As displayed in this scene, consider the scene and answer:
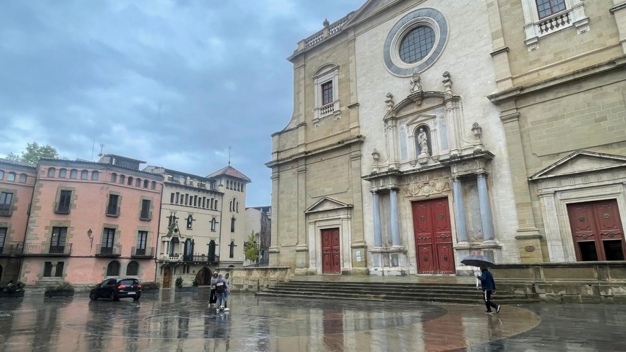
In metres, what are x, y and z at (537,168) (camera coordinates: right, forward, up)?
(9.25, 15.54, 0.32)

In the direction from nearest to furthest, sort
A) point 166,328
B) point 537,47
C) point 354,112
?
point 166,328 < point 537,47 < point 354,112

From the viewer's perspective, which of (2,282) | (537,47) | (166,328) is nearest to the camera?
(166,328)

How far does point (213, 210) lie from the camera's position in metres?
45.3

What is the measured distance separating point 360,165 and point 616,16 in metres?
12.7

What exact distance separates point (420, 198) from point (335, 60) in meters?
11.3

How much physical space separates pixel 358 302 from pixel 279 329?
6.42 metres

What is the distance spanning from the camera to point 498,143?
1675 cm

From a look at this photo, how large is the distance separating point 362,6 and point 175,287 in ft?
98.2

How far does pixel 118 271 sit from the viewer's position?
35000mm

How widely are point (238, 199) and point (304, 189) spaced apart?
26.3m

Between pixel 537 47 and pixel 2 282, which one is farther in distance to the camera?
pixel 2 282

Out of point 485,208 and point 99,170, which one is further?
point 99,170

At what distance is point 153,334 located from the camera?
8.31m

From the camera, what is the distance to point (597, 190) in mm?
14000

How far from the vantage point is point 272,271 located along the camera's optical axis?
69.1 ft

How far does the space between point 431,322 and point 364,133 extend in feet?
47.0

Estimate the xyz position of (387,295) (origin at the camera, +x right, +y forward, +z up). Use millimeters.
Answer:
(2946, 14820, -4702)

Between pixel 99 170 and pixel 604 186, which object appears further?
pixel 99 170

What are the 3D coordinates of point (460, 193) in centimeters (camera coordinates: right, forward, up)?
(666, 1702, -80)

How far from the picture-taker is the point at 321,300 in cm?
1571

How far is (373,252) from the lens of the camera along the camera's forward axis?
1923 centimetres

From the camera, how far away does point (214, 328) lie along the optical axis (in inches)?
349
